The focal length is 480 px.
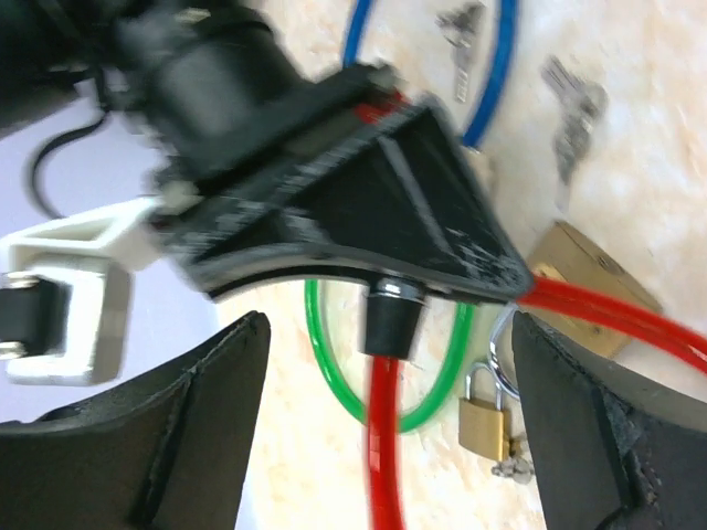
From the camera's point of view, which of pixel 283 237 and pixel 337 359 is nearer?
pixel 283 237

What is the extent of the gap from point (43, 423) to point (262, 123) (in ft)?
0.339

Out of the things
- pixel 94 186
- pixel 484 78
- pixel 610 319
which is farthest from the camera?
pixel 94 186

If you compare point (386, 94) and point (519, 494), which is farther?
point (519, 494)

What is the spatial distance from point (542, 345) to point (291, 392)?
45.7 cm

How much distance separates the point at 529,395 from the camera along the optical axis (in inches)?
4.96

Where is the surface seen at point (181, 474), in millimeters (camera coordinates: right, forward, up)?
(-31, 90, -39)

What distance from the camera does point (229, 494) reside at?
11.5 centimetres

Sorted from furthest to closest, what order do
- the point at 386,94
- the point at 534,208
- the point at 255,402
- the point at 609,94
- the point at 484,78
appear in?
the point at 484,78 → the point at 534,208 → the point at 609,94 → the point at 386,94 → the point at 255,402

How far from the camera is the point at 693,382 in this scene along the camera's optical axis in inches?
7.90

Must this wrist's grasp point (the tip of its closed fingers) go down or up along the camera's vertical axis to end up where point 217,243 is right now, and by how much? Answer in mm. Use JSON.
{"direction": "up", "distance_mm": 26}

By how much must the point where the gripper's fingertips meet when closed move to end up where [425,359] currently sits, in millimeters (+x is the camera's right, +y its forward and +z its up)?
(42, 200, -50)

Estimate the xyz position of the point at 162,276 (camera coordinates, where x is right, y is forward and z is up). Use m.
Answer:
(-0.284, 0.738, -0.018)

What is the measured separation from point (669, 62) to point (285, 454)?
523mm

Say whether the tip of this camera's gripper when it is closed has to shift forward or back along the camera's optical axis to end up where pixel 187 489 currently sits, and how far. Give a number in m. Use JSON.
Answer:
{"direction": "back", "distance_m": 0.056}

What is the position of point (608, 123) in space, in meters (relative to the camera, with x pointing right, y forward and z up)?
(0.126, 0.226, 0.070)

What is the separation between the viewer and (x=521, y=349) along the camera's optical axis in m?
0.133

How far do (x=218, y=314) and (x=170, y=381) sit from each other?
0.657 meters

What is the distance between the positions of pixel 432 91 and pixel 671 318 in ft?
0.686

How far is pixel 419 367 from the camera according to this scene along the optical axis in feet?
1.166

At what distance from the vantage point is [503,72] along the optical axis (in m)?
0.271

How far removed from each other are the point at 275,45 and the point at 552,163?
0.160m

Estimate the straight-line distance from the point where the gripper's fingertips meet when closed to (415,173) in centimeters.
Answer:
5.3

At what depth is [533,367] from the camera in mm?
123

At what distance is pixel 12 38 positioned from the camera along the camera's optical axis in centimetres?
15.4

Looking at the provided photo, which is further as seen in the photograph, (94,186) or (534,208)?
(94,186)

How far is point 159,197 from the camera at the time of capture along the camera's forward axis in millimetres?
137
